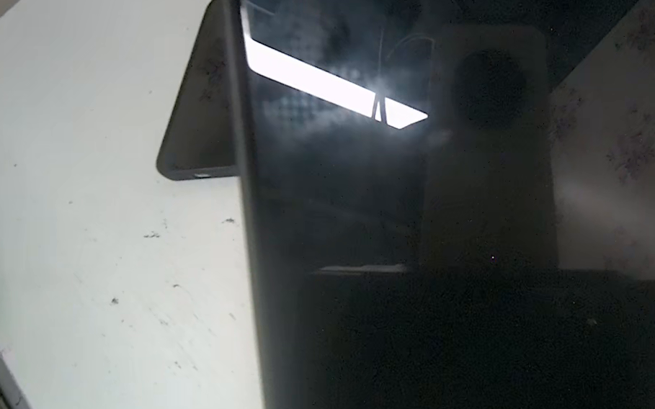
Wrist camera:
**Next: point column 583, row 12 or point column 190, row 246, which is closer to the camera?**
point column 583, row 12

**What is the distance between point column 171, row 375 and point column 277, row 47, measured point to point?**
about 26.4cm

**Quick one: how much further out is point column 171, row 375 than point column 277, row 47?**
about 22.7cm

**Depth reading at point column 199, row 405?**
about 29.1cm

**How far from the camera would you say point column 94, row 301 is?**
about 36.0cm

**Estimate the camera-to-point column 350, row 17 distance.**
about 7.7cm

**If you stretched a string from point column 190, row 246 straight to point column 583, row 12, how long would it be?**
about 30.5cm

